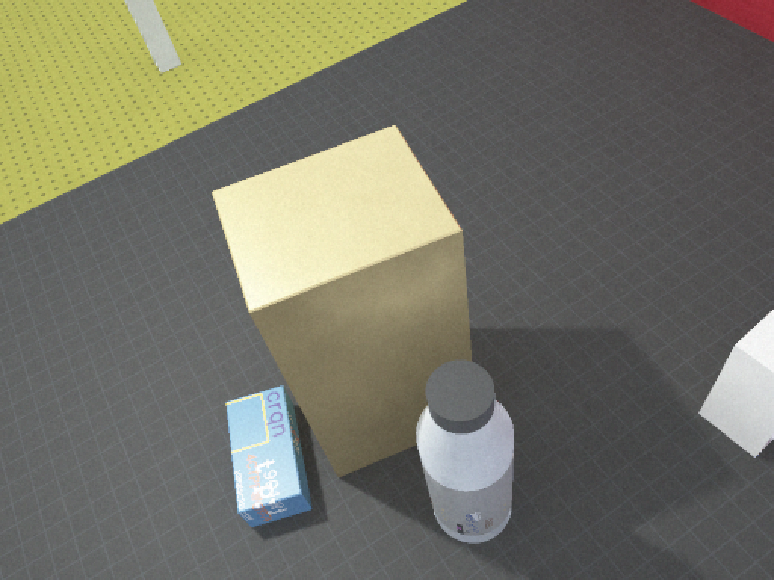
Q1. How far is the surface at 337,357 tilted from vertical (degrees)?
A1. 0

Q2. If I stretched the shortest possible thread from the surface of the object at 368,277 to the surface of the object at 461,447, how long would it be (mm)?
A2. 25

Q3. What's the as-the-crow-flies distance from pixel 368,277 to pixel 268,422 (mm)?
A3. 179

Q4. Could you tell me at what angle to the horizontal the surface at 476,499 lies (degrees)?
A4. 90

